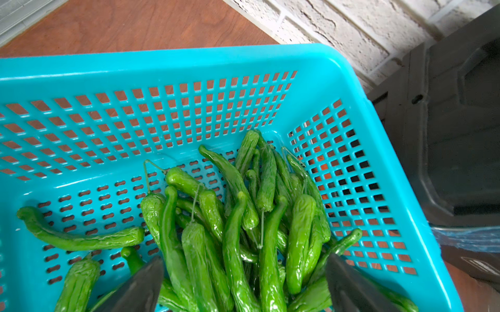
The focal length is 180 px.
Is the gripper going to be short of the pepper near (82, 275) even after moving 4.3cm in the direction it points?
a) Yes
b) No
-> b)
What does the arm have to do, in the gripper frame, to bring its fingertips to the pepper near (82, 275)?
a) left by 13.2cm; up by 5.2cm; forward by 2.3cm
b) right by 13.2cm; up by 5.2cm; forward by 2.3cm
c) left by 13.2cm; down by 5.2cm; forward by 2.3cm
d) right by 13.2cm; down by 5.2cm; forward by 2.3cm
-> c)
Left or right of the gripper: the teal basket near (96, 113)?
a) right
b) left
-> b)
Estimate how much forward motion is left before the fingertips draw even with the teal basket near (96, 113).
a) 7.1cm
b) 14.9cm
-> a)
